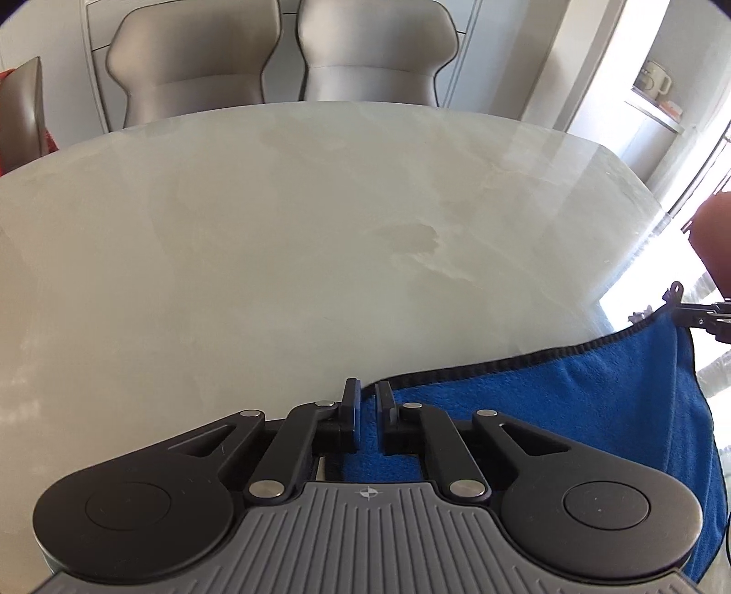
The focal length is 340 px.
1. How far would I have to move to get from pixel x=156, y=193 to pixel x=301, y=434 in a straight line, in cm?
About 27.4 centimetres apart.
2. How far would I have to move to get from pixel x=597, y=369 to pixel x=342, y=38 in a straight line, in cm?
About 91.8 centimetres apart.
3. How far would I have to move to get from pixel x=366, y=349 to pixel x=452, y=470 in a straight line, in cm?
About 13.8 centimetres apart.
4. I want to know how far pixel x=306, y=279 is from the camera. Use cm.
The depth is 22.4 centimetres.
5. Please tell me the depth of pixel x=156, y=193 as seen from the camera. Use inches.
About 9.8 inches from the camera.
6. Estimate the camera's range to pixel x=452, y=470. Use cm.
Its depth is about 6.8 centimetres.
